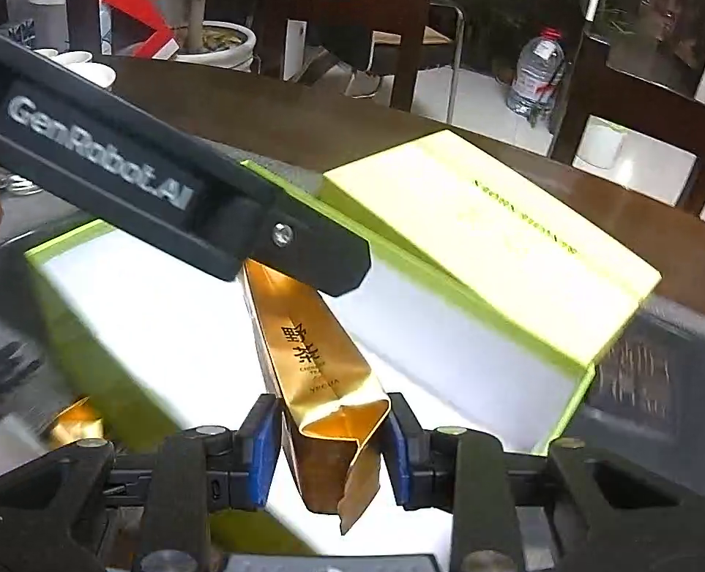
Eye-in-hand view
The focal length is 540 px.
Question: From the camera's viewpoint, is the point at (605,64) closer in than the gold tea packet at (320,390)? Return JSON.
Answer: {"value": false}

